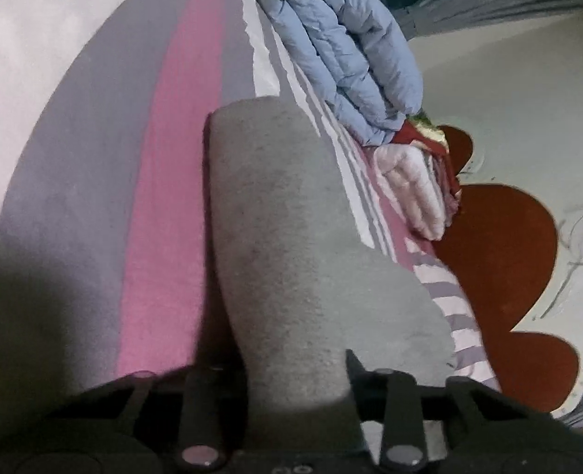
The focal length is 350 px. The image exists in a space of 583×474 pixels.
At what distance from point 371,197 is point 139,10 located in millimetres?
551

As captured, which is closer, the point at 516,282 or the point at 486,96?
the point at 516,282

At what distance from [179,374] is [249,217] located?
6.2 cm

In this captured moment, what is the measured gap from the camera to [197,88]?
19.7 cm

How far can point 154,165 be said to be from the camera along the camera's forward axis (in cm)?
13.1

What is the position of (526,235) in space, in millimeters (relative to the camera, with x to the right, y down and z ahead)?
(894, -30, 1101)

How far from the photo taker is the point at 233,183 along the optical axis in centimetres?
14.4

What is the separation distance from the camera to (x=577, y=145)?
1133 millimetres

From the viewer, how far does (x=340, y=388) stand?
93 mm

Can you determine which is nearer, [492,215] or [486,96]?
[492,215]

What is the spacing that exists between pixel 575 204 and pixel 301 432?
1.53 meters

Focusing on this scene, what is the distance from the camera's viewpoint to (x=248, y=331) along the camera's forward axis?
0.11 metres

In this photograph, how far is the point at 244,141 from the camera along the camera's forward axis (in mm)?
156

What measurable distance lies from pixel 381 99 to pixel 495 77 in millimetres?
1202

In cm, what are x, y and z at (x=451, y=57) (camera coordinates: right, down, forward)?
(91.2, -108.2, 167.6)

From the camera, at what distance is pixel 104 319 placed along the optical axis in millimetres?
84

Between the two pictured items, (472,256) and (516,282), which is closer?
(516,282)
